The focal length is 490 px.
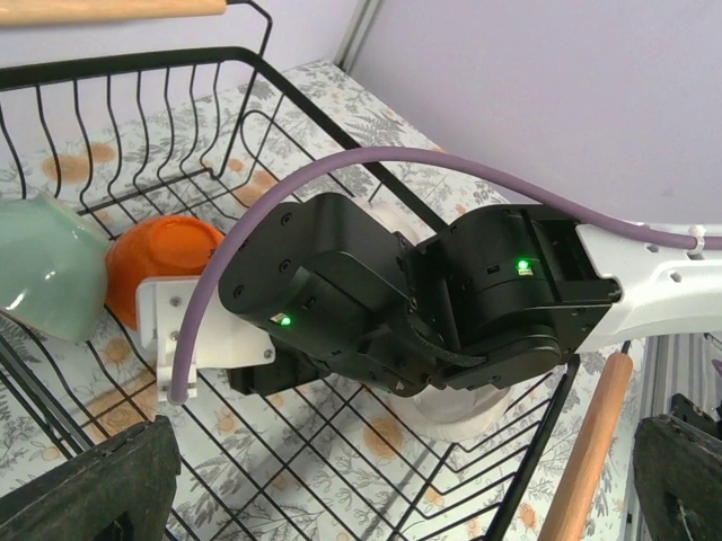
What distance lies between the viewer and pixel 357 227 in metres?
0.211

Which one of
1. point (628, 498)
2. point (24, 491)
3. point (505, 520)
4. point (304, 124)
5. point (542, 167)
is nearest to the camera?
point (24, 491)

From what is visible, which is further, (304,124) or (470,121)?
(470,121)

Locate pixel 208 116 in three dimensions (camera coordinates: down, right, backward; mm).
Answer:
(-196, -193, -633)

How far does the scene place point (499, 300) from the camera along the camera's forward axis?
213mm

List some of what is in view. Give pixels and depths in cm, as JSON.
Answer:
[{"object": "tilted mint-green bowl", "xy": [19, 265], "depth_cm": 30.6}]

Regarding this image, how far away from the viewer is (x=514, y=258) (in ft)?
0.723

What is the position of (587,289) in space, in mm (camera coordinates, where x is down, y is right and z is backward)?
(8, 101, -211)

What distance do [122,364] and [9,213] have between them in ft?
0.472

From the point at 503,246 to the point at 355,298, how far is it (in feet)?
0.244

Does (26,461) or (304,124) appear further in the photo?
(304,124)

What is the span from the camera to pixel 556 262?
0.221 meters

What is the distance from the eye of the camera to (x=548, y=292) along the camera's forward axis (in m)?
0.210

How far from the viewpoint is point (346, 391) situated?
0.468 m

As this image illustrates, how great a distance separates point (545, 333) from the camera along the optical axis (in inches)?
8.38

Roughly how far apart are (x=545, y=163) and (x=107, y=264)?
688mm

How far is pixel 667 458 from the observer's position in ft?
0.260

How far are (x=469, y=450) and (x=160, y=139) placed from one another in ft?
1.564
